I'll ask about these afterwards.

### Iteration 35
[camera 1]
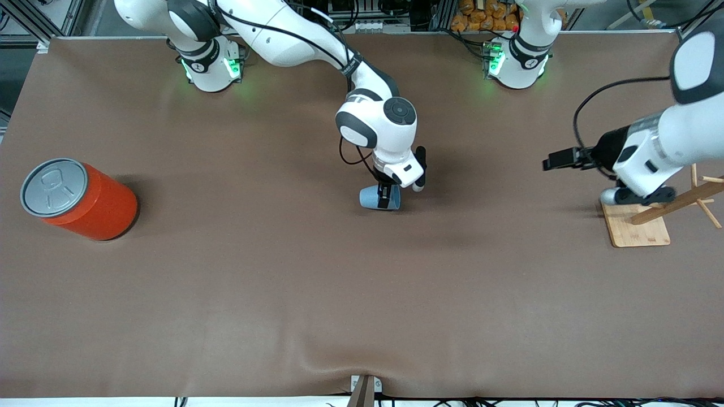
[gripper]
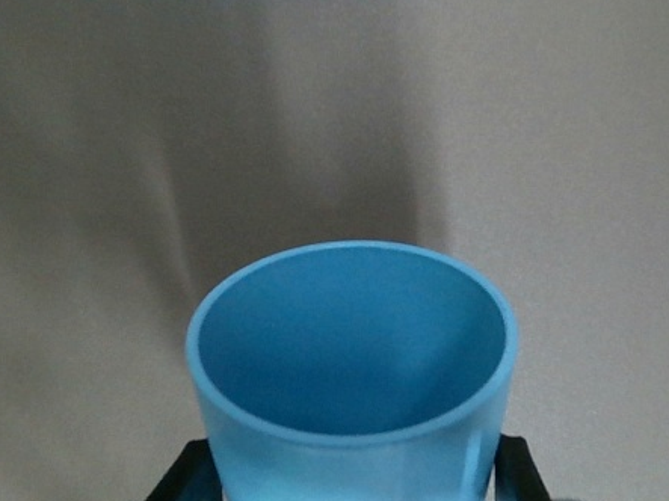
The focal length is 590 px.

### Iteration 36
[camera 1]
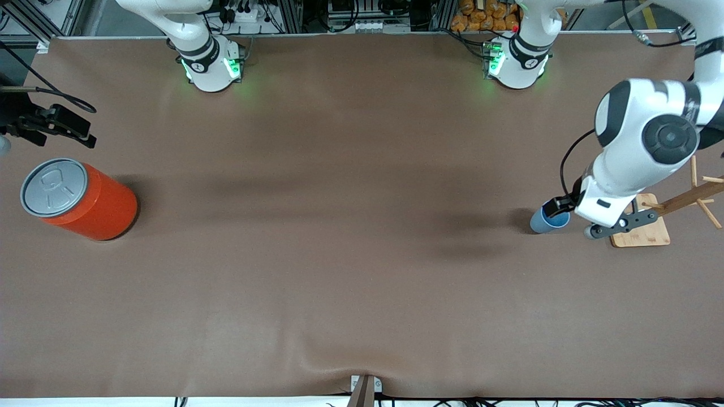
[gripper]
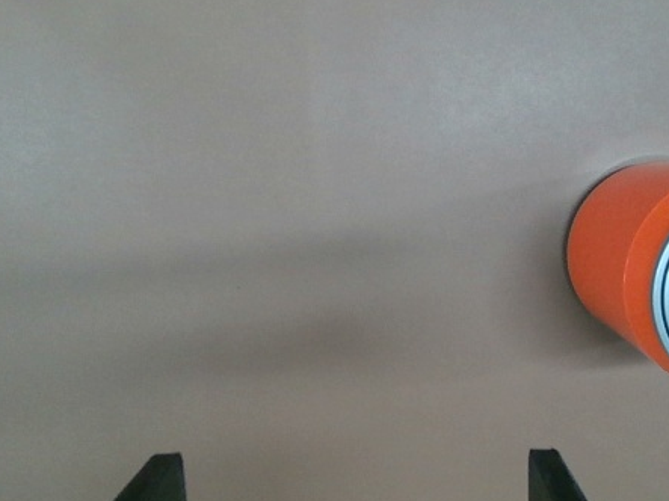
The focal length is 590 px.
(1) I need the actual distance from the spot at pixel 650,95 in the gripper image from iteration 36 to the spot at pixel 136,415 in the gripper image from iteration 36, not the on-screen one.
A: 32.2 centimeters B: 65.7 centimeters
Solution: B
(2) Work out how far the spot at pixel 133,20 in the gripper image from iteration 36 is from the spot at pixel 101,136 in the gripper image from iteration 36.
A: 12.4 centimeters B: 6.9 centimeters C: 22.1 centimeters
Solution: A
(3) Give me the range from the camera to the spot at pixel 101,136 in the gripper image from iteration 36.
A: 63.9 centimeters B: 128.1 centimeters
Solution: A
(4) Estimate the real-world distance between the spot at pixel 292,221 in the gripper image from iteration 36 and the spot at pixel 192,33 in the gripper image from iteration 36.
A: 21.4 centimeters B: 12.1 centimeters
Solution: A
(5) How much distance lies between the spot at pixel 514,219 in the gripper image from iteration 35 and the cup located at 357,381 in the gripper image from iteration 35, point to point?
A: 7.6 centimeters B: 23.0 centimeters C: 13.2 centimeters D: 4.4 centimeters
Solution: A
